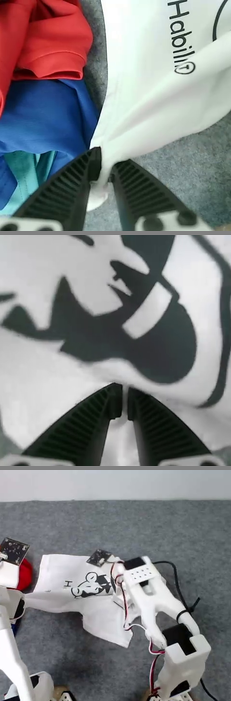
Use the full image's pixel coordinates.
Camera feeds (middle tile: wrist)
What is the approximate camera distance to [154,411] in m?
0.105

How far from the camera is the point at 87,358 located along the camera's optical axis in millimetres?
143

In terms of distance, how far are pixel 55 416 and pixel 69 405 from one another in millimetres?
13

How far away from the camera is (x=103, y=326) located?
0.135m

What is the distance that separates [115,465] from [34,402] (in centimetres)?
7.2

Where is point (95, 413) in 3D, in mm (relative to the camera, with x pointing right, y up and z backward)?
(-9, -28, -104)

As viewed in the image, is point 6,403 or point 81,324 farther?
point 6,403

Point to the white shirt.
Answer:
(124,331)

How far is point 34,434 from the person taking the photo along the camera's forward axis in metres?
0.160

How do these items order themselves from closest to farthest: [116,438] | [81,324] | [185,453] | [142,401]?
[185,453], [142,401], [81,324], [116,438]

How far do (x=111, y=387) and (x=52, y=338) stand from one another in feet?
0.161

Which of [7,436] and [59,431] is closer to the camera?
[59,431]

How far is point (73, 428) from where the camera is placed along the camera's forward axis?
3.74 inches

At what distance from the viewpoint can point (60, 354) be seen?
145 mm

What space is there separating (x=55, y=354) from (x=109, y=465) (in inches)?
3.50

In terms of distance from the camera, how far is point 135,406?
0.369 feet

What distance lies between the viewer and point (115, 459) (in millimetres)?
163

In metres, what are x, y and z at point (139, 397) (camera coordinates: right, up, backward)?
(0.012, -0.024, -0.117)
